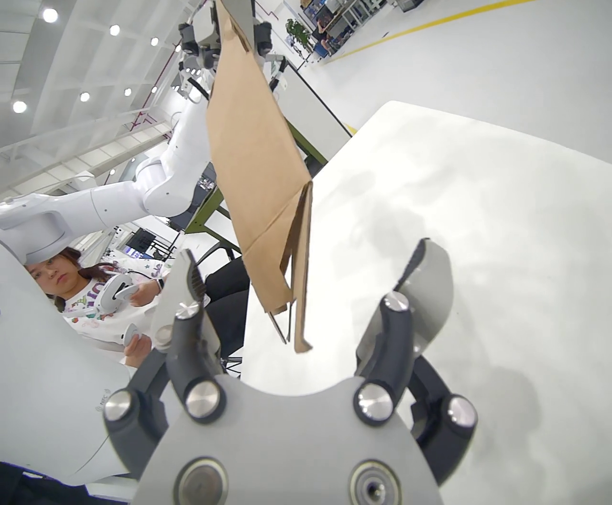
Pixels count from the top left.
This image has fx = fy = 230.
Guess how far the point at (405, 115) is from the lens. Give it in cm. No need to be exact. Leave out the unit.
47
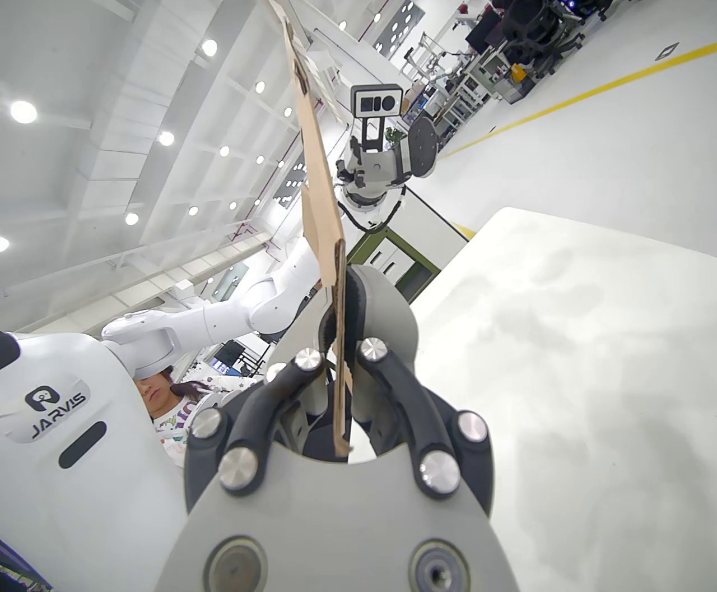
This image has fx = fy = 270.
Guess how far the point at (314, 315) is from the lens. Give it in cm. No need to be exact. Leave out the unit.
10
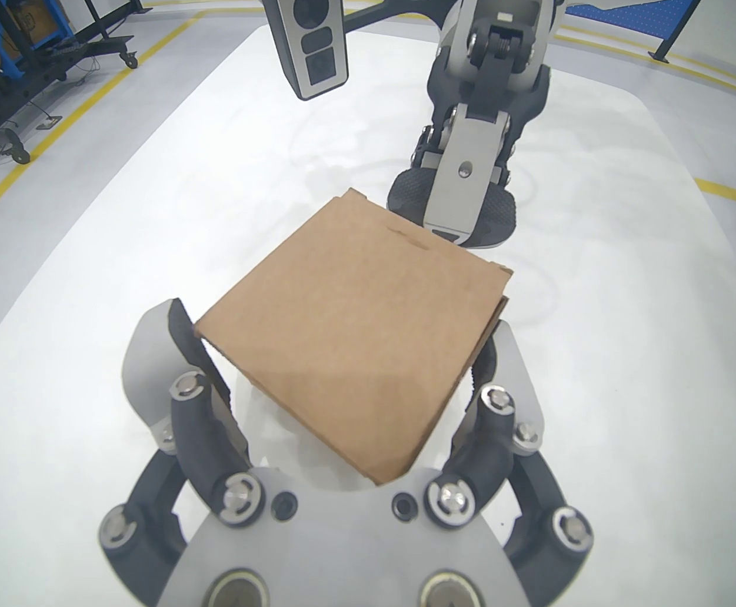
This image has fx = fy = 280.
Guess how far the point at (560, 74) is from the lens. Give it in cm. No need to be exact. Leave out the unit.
40
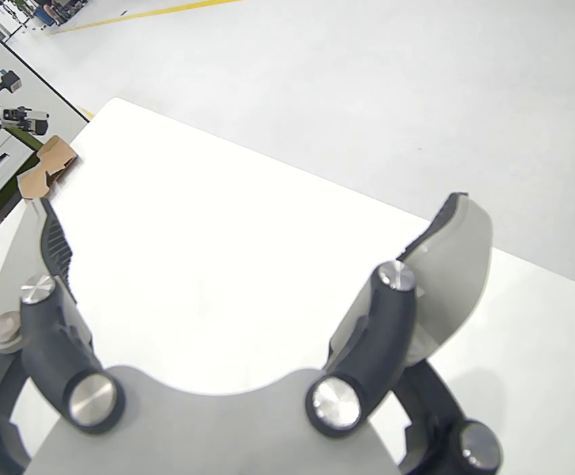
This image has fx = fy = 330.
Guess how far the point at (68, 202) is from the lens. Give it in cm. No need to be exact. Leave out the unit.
57
